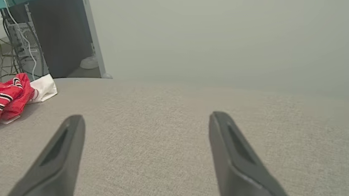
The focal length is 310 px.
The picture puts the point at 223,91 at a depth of 48.9 cm.
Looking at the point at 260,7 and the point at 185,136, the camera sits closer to the point at 185,136.
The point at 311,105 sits 41.5 cm from the camera.
